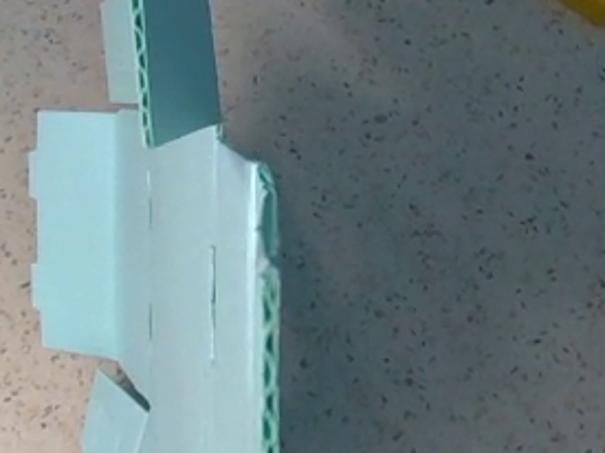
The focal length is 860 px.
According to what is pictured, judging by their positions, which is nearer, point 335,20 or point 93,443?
point 93,443

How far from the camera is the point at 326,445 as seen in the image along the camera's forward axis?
1.056 ft

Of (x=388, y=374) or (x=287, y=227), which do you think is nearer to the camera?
(x=388, y=374)

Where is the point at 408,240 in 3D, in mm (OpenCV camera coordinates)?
(42, 6, 350)

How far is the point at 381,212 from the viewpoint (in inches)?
14.00

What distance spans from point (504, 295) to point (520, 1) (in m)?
0.136

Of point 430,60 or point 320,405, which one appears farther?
point 430,60

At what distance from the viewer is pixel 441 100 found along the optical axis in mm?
372

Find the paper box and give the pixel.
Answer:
[199,278]

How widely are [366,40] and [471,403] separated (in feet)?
0.541

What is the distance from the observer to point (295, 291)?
346 millimetres

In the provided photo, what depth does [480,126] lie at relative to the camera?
36.6cm

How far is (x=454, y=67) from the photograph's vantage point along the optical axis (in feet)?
1.238

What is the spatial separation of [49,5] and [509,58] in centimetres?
21.5

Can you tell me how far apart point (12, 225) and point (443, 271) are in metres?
0.184

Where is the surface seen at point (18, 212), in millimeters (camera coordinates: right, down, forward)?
(-124, -6, 370)

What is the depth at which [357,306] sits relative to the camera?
0.342 metres

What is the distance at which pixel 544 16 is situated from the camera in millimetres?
382
